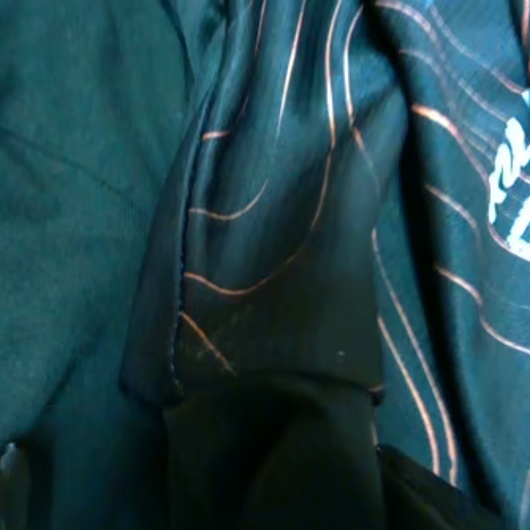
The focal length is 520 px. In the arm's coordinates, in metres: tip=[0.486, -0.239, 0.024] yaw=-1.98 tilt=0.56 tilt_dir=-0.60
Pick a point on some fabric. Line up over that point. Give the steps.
Fabric: at (331, 204)
Spot straight below the gripper: (190, 471)
Error right in the picture ≈ 0.024 m
Error up in the picture ≈ 0.048 m
Picture right, in the arm's axes = (cos(yaw), sin(yaw)) = (cos(-1.98), sin(-1.98)) = (-0.398, -0.917)
Picture up, in the arm's axes = (-sin(yaw), cos(yaw)) = (0.917, -0.398)
Move = error right · picture right + error up · picture up = 0.024 · (-0.398, -0.917) + 0.048 · (0.917, -0.398) = (0.034, -0.041) m
Target = tip + move = (0.486, -0.239) + (0.034, -0.041) = (0.520, -0.280) m
Length of the move = √(0.034² + (-0.041)²) = 0.053 m
Lined up before the move (within 0.02 m)? 0.053 ≥ 0.02, so no
